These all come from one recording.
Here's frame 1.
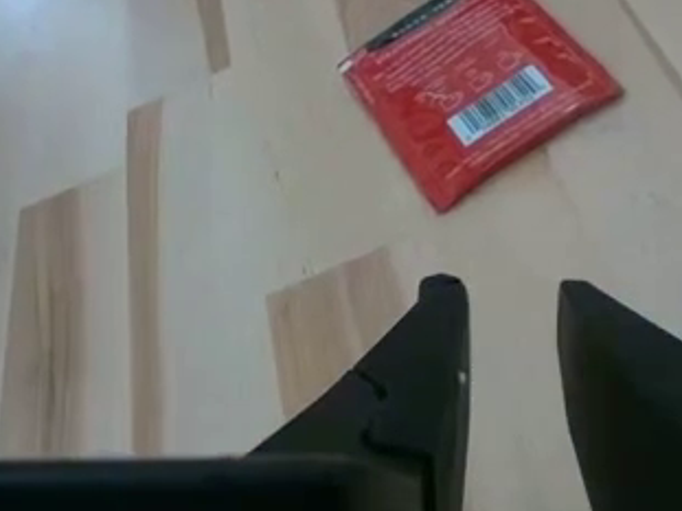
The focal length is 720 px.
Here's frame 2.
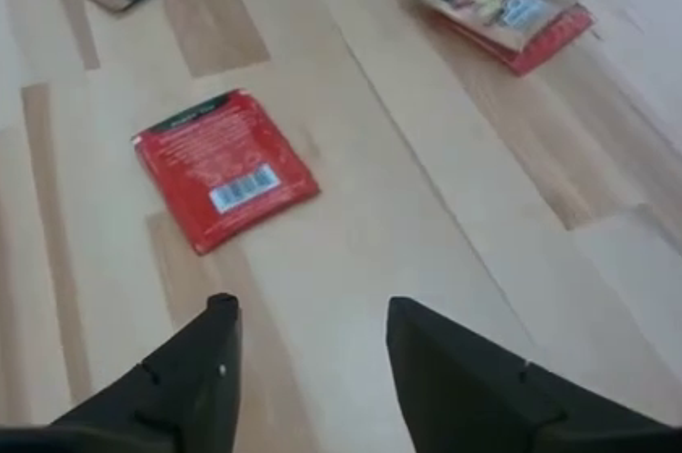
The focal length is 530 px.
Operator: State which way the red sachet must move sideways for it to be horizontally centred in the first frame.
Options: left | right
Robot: left
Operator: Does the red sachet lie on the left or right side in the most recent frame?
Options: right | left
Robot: left
